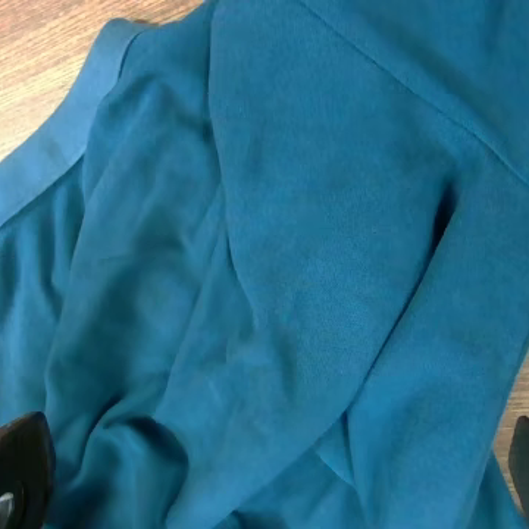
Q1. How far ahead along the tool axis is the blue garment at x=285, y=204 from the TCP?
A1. 177 millimeters.

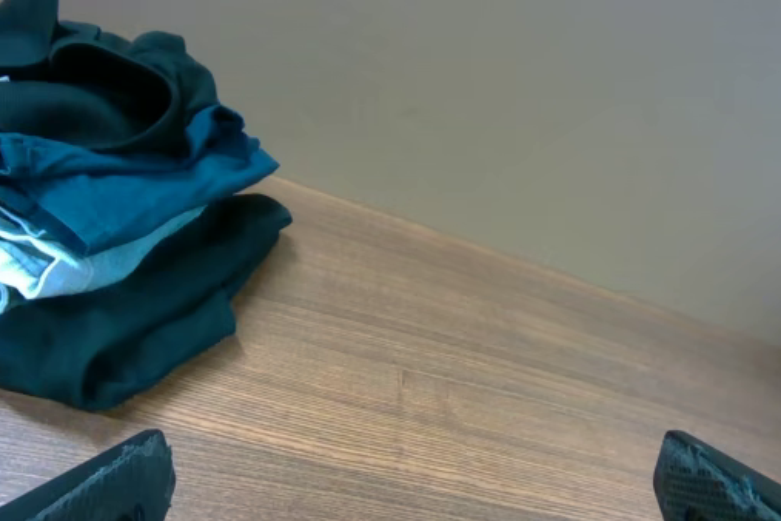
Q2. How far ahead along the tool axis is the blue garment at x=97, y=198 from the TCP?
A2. 181 millimeters.

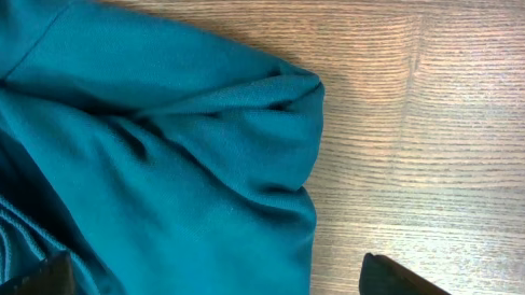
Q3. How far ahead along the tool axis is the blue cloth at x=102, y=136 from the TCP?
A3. 97 millimeters.

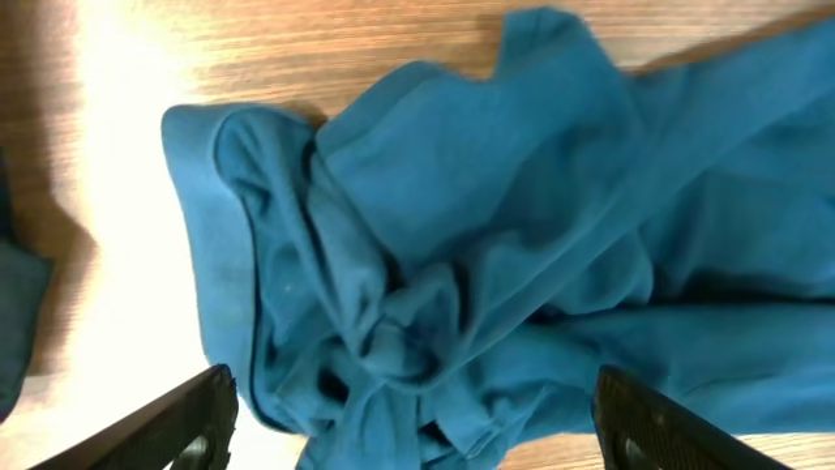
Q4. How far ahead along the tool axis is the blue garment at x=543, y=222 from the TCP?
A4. 113 millimeters.

